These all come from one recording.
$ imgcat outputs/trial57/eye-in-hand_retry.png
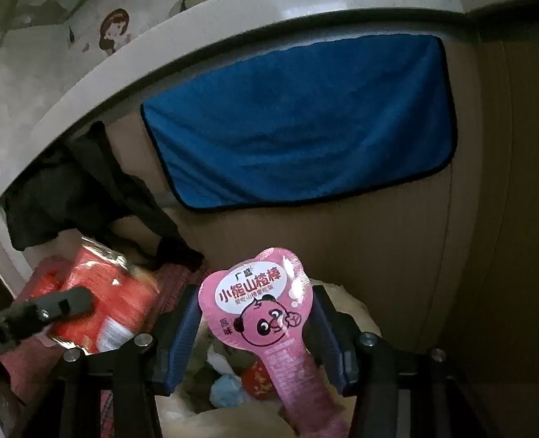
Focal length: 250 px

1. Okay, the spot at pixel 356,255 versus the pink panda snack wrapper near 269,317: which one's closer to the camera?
pink panda snack wrapper near 269,317
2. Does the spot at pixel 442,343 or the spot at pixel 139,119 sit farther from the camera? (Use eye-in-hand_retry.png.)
spot at pixel 442,343
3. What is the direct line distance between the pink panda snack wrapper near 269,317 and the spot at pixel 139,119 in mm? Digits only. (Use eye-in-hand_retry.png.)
308
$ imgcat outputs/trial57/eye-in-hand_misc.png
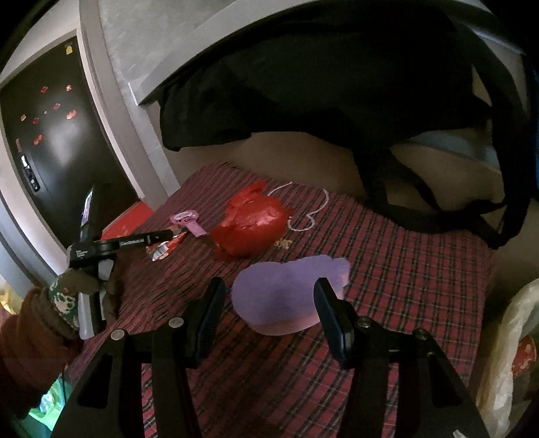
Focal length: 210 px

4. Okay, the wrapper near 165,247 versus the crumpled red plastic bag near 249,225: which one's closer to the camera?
crumpled red plastic bag
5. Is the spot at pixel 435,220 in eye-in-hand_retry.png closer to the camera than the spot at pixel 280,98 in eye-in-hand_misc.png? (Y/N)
N
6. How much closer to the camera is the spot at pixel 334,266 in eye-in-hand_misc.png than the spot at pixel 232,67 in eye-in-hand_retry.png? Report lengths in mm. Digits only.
55
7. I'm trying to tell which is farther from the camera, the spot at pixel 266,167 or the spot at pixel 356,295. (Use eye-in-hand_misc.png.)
spot at pixel 266,167
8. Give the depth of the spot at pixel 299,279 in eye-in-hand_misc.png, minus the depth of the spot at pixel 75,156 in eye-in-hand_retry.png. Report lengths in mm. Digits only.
-88
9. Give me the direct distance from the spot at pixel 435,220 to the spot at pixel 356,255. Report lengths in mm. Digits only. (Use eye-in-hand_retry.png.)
119
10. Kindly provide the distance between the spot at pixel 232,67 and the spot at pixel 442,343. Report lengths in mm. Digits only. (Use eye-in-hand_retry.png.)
571
